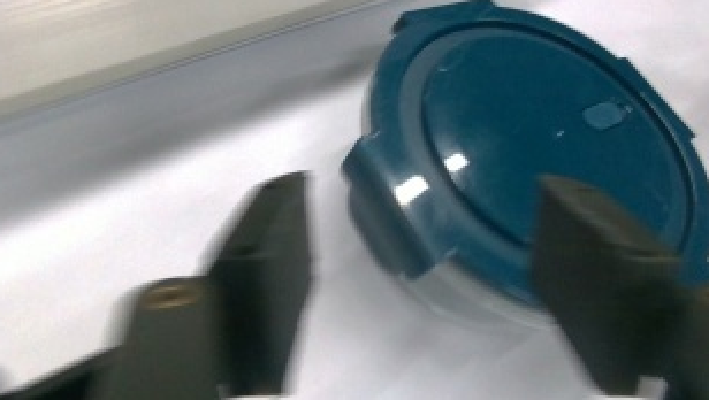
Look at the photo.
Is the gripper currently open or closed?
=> It is open.
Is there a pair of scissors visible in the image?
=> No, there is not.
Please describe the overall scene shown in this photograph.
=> A round container with a glossy blue lid and clip-style tabs rests on a white surface. Two dark, blurred gripper fingers extend into the view from the bottom, and a pale strip runs across the upper left corner.
How much distance separates the camera from the container seen at (x=528, y=155)?
=> roughly 18.2 cm
